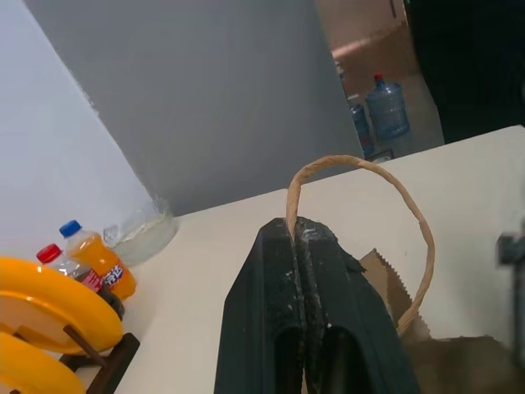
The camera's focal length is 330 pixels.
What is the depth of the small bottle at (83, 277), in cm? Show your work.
Physical size ≈ 14.8 cm
Edges: (42, 248), (122, 305)
Size in pixels = √((122 − 42)² + (305 − 248)²) = 98 px
Depth = focal length × physical size ÷ size in pixels = 330 × 14.8 ÷ 98 = 49.8 cm
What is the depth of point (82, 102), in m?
0.77
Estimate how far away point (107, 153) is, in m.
0.80
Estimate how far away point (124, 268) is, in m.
0.57
